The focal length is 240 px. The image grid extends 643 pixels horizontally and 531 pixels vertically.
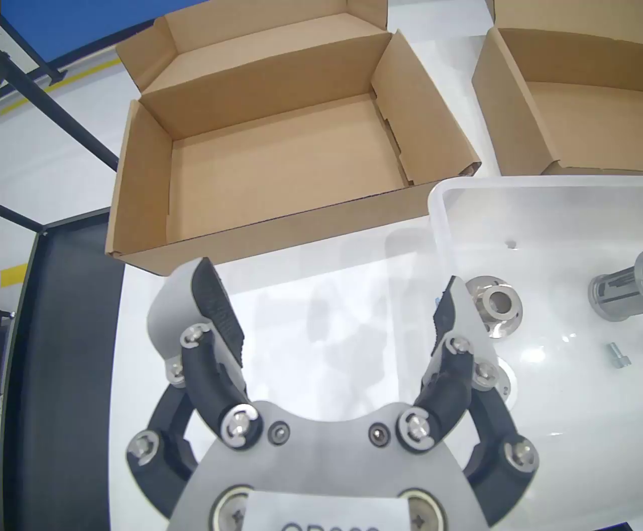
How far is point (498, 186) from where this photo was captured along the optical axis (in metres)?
0.156

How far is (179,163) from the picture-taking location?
323 millimetres

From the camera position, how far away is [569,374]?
195 millimetres

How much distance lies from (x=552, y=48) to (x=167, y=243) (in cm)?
53.6

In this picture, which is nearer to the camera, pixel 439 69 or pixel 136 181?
pixel 136 181

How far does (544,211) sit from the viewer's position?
7.12 inches

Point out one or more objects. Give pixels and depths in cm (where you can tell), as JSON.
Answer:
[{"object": "shallow clear tray", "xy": [437, 210]}, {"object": "slotted coupling", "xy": [615, 295]}, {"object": "flanged hub", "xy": [495, 306], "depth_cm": 20.9}]

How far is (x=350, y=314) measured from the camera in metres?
0.237

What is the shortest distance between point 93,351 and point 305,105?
23.80 inches

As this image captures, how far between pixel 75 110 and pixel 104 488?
1.879 m

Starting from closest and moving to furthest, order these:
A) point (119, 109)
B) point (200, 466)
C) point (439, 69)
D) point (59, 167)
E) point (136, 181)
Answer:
point (200, 466)
point (136, 181)
point (439, 69)
point (59, 167)
point (119, 109)

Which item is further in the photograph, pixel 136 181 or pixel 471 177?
pixel 136 181

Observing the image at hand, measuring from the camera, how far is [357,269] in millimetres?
250

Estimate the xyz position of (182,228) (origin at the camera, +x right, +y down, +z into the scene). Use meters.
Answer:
(-0.164, -0.048, 0.288)

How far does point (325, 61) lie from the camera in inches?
11.26

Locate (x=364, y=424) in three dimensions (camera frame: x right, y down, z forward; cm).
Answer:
(1.2, 4.1, 6.1)

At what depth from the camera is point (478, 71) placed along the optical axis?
0.293 meters

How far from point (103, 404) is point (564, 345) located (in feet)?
2.279
